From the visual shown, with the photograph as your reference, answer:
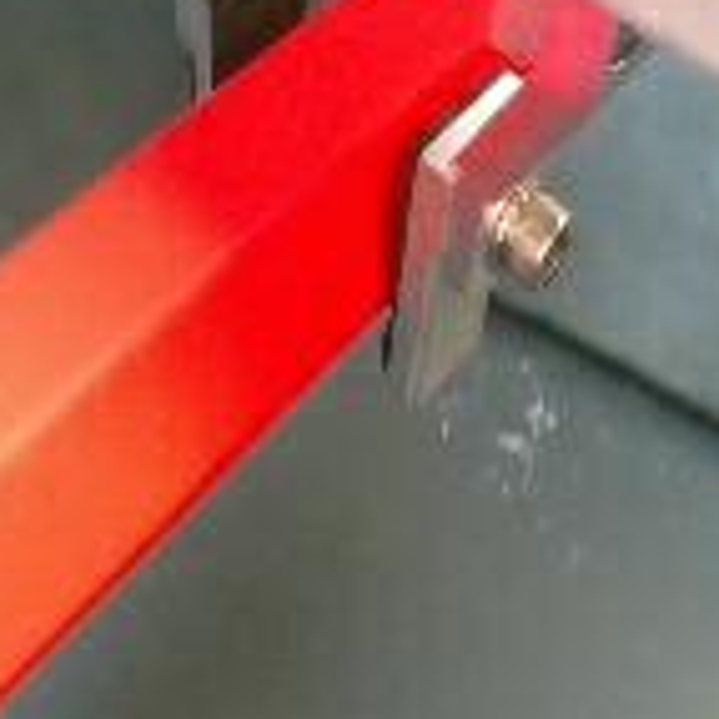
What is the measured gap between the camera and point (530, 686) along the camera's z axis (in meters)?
0.250

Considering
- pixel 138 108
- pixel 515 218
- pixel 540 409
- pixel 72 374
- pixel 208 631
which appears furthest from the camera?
pixel 138 108

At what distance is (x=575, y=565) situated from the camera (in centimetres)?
27.2

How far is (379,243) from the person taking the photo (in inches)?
5.51

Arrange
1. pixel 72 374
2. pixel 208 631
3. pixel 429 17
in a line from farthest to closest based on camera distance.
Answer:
pixel 208 631
pixel 429 17
pixel 72 374

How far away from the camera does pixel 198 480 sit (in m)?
0.124

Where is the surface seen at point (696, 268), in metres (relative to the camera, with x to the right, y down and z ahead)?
(0.121, -0.024, 0.298)

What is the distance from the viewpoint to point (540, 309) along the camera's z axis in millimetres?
314

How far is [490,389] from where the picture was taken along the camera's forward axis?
1.001ft

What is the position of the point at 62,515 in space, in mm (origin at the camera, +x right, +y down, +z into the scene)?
(-41, 16, 106)

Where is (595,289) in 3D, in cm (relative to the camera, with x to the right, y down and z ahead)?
(8.8, -1.9, 30.8)

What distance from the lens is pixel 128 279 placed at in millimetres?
113

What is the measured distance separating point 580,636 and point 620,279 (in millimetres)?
103

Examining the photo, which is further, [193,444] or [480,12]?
[480,12]

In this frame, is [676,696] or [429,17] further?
[676,696]

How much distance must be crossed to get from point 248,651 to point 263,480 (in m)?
0.049

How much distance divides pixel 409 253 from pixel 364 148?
15 millimetres

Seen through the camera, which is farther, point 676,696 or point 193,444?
point 676,696

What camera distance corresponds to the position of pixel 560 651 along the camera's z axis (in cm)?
25.7

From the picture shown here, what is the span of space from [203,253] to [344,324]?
31mm

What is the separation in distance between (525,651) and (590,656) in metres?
0.021

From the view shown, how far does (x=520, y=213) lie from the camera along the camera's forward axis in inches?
4.90

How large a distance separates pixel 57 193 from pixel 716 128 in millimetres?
245
